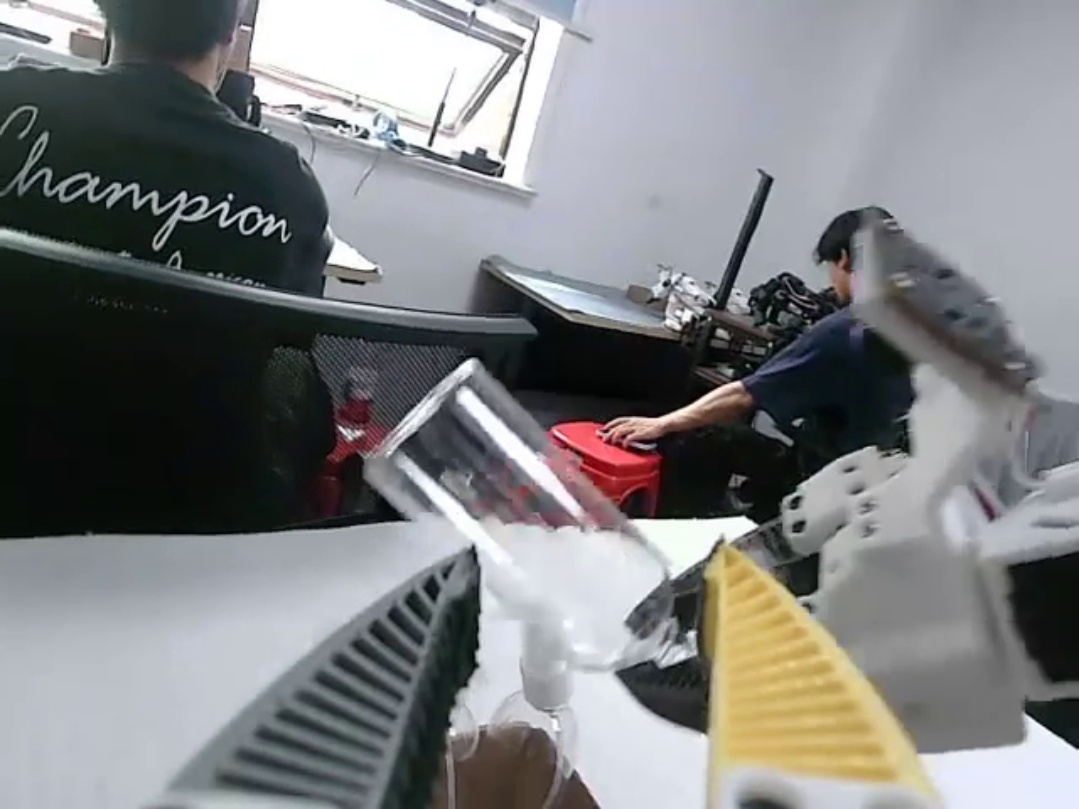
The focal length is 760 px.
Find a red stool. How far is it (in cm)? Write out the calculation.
Pixel: (624, 472)
Opposite edges: (576, 423), (657, 498)
Size in pixels = √((657 − 576)² + (498 − 423)²) = 110 px
Actual size ≈ 28.0 cm
Distance from the camera = focal length × actual size ÷ size in pixels = 760 × 28.0 ÷ 110 = 193.5 cm
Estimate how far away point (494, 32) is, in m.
2.569
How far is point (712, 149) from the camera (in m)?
2.813
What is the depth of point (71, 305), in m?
0.493
